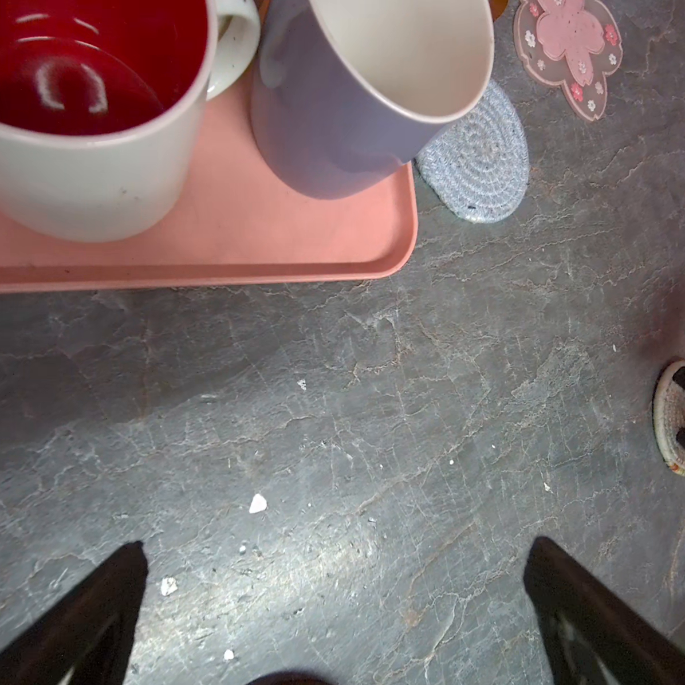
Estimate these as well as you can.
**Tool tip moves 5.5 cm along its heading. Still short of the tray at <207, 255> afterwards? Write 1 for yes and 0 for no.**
1

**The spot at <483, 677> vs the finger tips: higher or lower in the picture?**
The spot at <483, 677> is lower in the picture.

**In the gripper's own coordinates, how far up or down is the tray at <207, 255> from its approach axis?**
Target offset 3.8 cm up.

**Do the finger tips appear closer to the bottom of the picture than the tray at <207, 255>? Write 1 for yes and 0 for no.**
1.

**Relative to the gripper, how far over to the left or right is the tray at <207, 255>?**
It comes to 6.0 cm to the left.

